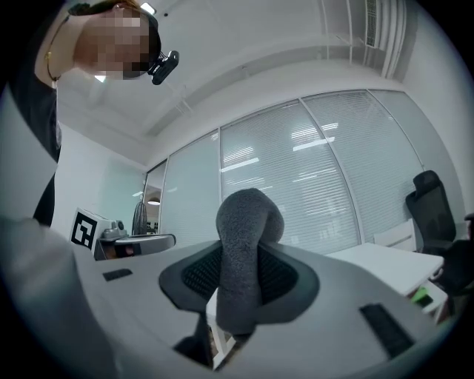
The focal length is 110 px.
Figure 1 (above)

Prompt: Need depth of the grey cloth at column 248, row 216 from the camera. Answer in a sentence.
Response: From the lens, the grey cloth at column 248, row 216 is about 9.1cm away.

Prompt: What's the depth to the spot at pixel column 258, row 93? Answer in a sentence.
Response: The spot at pixel column 258, row 93 is at a depth of 126.4cm.

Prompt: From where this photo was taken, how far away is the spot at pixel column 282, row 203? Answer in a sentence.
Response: The spot at pixel column 282, row 203 lies at roughly 81.2cm from the camera.

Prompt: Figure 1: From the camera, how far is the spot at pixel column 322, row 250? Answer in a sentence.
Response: Looking through the camera, the spot at pixel column 322, row 250 is about 60.1cm away.

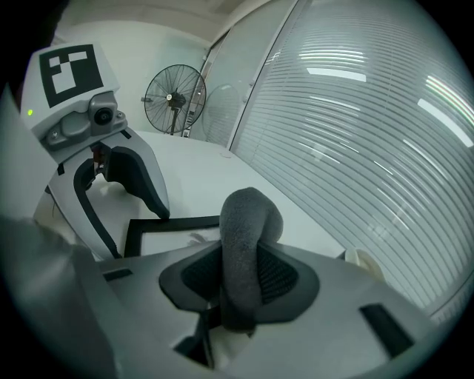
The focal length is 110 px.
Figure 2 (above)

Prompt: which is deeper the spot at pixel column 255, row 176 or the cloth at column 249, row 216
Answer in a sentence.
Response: In this photo, of the spot at pixel column 255, row 176 and the cloth at column 249, row 216, the more distant one is the spot at pixel column 255, row 176.

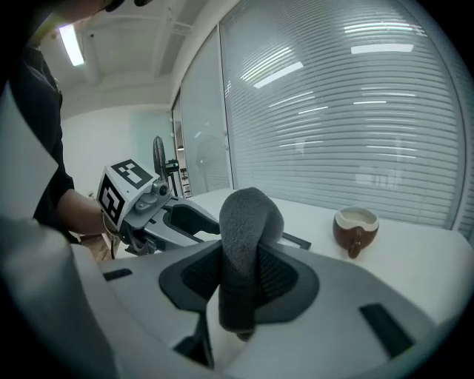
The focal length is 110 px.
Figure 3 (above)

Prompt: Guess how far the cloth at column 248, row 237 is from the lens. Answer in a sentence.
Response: The scene depth at the cloth at column 248, row 237 is 8.2cm.

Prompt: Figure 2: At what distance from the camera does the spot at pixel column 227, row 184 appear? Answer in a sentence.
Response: The camera sees the spot at pixel column 227, row 184 at a depth of 26.5cm.

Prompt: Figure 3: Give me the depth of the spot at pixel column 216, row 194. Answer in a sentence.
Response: The distance from the camera to the spot at pixel column 216, row 194 is 68.4cm.

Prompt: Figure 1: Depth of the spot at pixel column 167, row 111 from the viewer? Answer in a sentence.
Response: The estimated depth of the spot at pixel column 167, row 111 from the camera is 176.6cm.

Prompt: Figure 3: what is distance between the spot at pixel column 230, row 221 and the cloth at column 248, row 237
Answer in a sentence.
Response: distance from the spot at pixel column 230, row 221 to the cloth at column 248, row 237 is roughly 2.1cm

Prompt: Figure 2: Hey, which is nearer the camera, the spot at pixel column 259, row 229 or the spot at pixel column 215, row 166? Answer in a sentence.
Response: Between the spot at pixel column 259, row 229 and the spot at pixel column 215, row 166, the one more in the foreground is the spot at pixel column 259, row 229.

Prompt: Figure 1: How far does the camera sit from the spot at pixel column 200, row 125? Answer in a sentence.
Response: From the lens, the spot at pixel column 200, row 125 is about 152.2cm away.

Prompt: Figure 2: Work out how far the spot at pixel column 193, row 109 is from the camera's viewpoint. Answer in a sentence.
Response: Measured from the camera, the spot at pixel column 193, row 109 is 164.2cm away.

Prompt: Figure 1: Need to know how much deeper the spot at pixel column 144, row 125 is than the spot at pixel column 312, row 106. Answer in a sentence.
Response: With the spot at pixel column 312, row 106 set to zero depth, the spot at pixel column 144, row 125 sits at 96.4cm.

